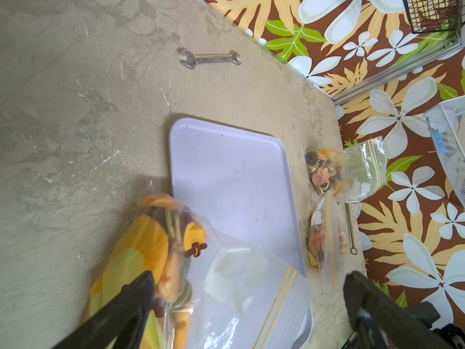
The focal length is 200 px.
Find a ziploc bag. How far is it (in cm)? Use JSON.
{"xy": [350, 171], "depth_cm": 48.4}
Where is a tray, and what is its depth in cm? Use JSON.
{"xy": [230, 167], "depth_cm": 33.9}
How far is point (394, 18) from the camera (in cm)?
51.0
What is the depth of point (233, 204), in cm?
32.8
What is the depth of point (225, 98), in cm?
37.0
